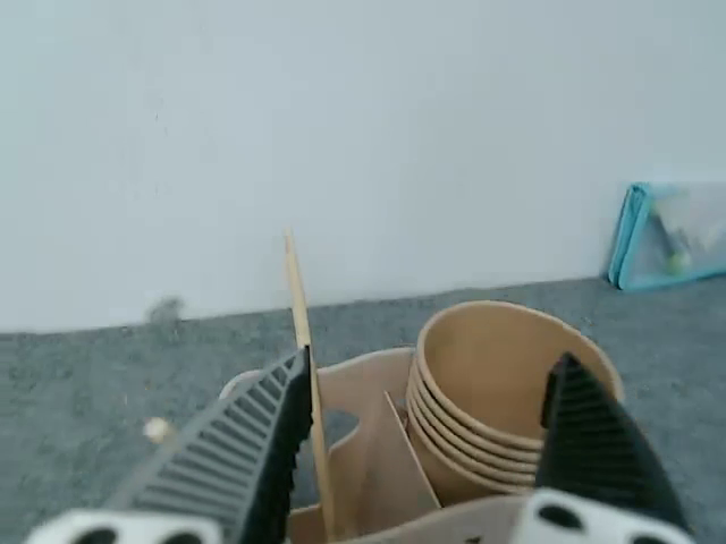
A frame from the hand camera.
From the lens, the surface at x=321, y=168 is about 45 cm away.
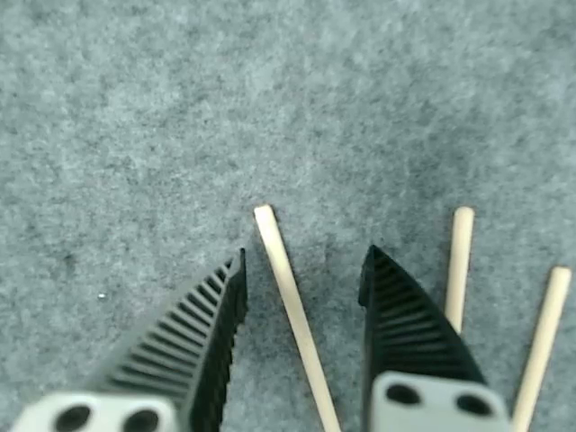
From the lens, the surface at x=179, y=203 is about 13 cm away.
